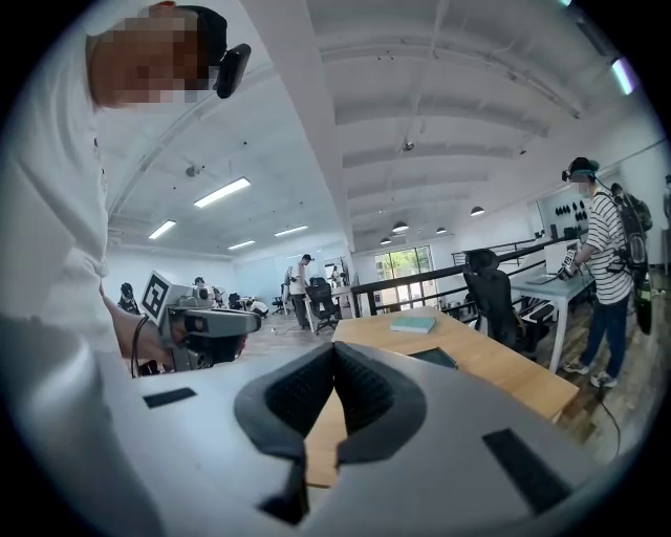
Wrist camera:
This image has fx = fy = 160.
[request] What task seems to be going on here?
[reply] People wearing head-mounted gear seem to be using hand-held grippers at tables, perhaps to record handling tasks.
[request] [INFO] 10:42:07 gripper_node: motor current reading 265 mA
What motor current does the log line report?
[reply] 265 mA
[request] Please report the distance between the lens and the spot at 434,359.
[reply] around 0.44 m
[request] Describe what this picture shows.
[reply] A wide-angle view past dark gripper fingers shows a bright white room with wooden-topped tables, office chairs, a black railing and several people, some wearing caps or head-mounted gear.
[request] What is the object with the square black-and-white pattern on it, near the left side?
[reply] It looks like another hand-held gripper device with a square marker attached to it.
